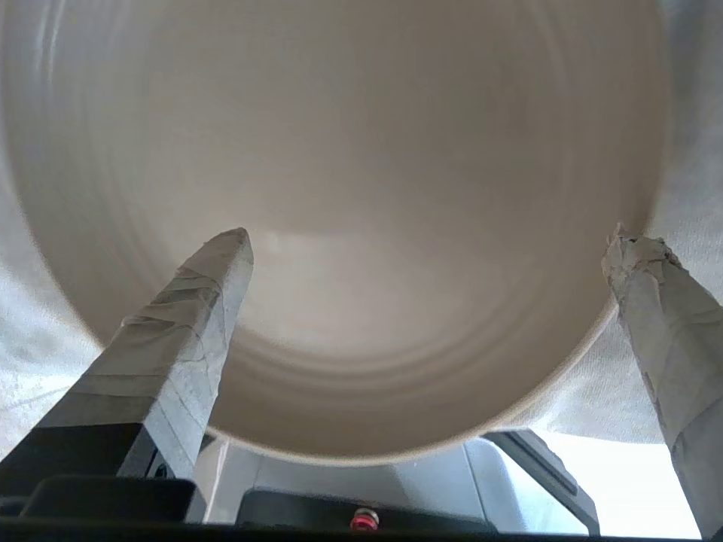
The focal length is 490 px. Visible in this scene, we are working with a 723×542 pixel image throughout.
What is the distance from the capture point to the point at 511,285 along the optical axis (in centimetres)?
15.0

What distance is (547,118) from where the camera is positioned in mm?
129

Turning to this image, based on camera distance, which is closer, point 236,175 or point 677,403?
point 677,403

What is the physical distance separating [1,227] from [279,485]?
44.8cm

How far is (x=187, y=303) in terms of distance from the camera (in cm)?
10.4

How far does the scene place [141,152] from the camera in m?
0.166

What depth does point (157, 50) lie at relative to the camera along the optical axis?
159 millimetres

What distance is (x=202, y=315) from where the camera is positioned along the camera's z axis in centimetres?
10.2

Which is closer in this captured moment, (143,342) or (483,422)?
(143,342)

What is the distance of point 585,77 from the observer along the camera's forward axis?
0.124 metres

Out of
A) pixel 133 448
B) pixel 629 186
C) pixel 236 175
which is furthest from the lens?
pixel 236 175

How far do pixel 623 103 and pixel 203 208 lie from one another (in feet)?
0.436

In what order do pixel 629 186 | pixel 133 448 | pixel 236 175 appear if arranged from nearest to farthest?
1. pixel 133 448
2. pixel 629 186
3. pixel 236 175

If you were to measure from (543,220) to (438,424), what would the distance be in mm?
75

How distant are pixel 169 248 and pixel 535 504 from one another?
44.7cm

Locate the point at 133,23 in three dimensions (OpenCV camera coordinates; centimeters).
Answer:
(-7.2, -7.9, 16.0)

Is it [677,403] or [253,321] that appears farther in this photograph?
[253,321]

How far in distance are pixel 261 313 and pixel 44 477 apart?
0.109 metres

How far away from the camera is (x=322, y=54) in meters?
0.146

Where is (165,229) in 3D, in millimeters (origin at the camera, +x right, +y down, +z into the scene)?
(-68, -14, 173)

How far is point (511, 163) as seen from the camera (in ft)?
0.452

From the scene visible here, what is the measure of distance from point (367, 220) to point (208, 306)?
6.8 cm

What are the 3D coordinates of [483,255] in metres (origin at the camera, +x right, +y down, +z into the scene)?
(0.039, -0.005, 0.151)
